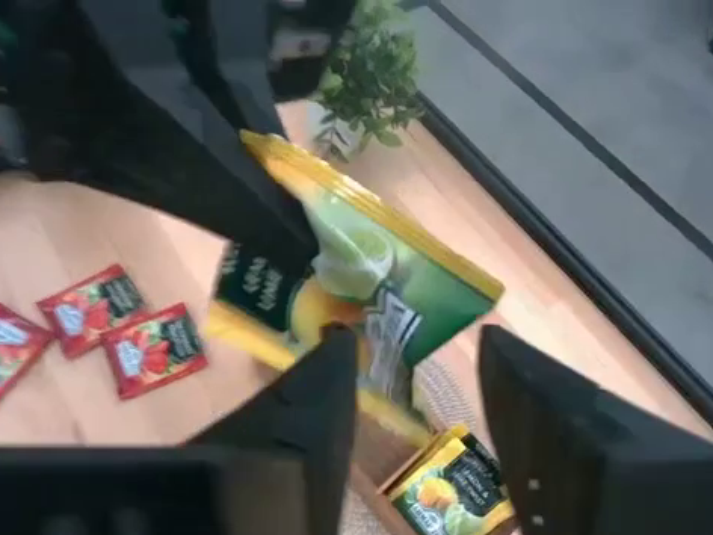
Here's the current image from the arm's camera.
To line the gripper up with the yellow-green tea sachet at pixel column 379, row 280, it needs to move 1 cm left.
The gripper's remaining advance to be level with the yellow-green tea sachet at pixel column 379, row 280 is 1 cm.
